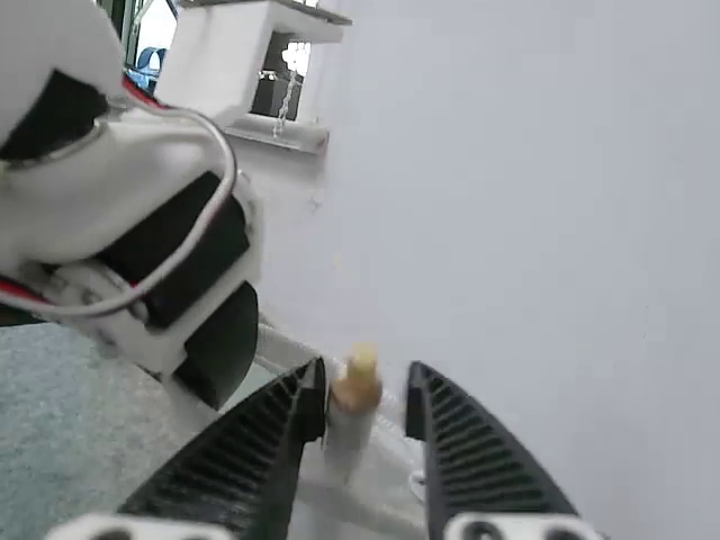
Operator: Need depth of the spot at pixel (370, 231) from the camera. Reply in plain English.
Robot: 56.5 cm, roughly.
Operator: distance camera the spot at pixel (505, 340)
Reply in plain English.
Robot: Estimated at 45.9 cm.
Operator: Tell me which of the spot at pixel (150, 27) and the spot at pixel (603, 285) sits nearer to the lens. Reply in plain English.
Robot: The spot at pixel (603, 285) is the nearer one.
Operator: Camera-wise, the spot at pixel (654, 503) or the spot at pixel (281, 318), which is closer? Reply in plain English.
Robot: the spot at pixel (654, 503)
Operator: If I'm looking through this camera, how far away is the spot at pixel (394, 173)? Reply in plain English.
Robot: Its depth is about 54.2 cm.
